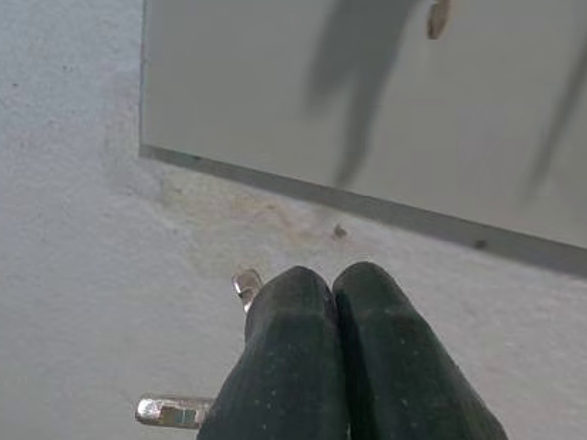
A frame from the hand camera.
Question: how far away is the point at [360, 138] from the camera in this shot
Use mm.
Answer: 206 mm

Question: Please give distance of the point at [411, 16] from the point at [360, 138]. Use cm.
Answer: 4.3 cm

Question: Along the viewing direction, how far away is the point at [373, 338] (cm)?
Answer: 7.3 cm

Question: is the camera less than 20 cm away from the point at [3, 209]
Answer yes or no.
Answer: no

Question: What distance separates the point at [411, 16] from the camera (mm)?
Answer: 186 mm

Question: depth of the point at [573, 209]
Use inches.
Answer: 7.4 in

